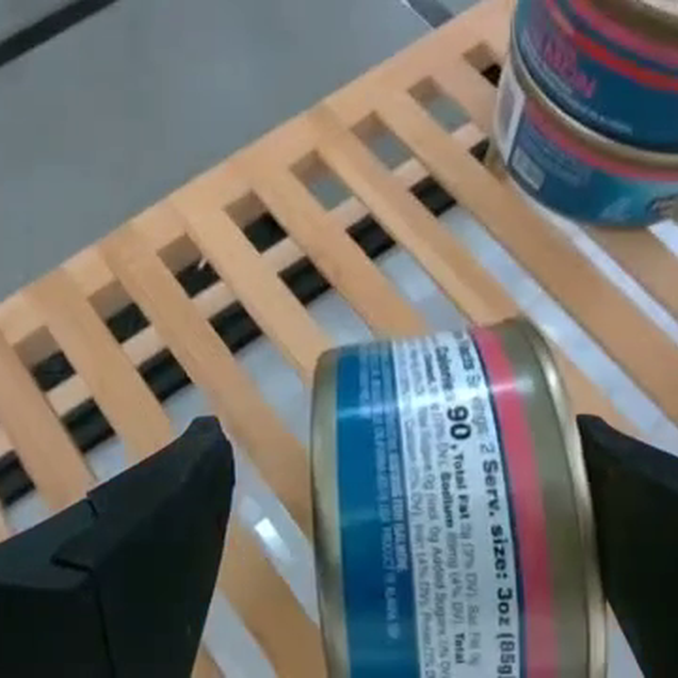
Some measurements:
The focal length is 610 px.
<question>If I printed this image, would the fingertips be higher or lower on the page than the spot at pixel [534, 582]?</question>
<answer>Higher</answer>
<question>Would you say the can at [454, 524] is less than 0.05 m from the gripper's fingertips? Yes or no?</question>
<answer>Yes</answer>
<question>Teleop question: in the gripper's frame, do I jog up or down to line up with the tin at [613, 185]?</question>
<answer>Up</answer>
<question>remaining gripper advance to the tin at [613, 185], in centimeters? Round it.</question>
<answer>Around 9 cm</answer>
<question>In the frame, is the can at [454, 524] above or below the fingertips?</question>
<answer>Below</answer>
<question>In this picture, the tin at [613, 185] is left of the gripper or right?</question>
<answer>Right</answer>
